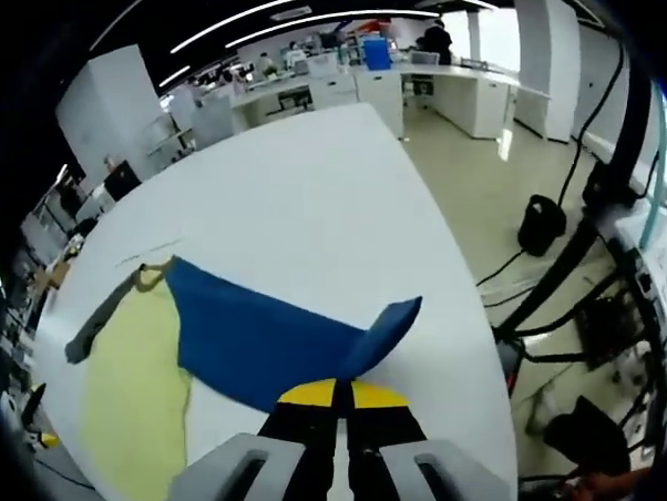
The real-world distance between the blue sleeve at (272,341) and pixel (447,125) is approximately 307.6 centimeters.
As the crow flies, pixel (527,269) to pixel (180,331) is 150.8 centimeters.
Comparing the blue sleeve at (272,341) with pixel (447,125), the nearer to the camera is the blue sleeve at (272,341).
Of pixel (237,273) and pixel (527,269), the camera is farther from pixel (527,269).
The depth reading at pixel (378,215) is 32.5 centimeters.
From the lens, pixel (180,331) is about 25.2 centimeters away.
